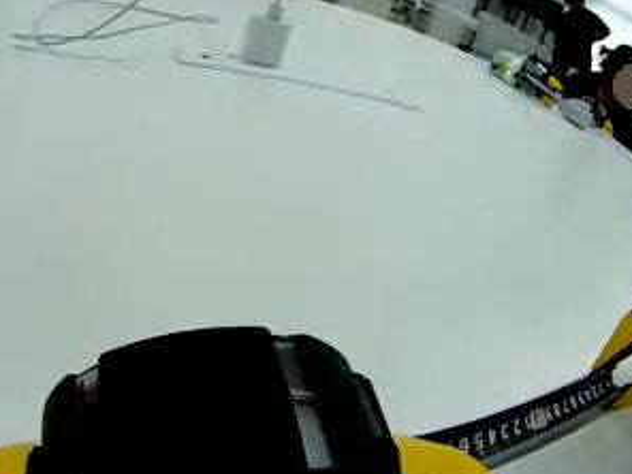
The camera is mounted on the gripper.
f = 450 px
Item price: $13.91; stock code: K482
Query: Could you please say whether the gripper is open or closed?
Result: Not clear from this view
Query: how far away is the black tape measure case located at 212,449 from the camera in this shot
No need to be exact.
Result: 7 centimetres.
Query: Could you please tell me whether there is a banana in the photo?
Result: No, there is no banana in view.
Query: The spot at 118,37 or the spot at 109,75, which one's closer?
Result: The spot at 109,75.
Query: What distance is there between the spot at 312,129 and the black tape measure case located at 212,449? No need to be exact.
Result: 33 centimetres.
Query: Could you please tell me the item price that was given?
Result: $13.91
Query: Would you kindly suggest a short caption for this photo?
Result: White tabletop with cable and numbered strip
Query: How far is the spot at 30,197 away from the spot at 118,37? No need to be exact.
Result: 29 centimetres.
